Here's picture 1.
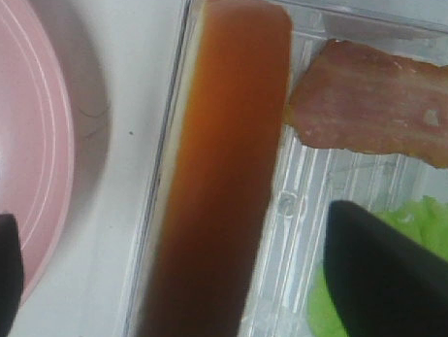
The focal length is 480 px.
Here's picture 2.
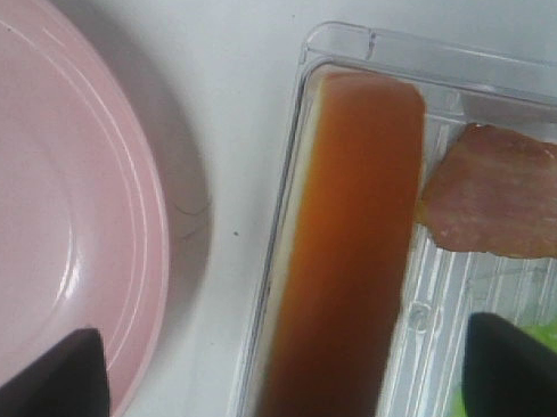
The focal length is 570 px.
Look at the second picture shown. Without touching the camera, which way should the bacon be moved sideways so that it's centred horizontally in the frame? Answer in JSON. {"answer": "left"}
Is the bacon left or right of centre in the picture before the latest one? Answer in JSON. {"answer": "right"}
